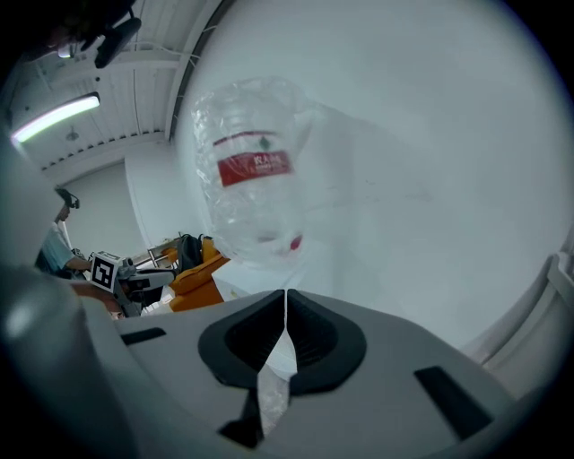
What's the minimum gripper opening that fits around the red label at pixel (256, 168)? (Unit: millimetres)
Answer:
~59 millimeters
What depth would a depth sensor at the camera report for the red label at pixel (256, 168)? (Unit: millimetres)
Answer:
~277 millimeters
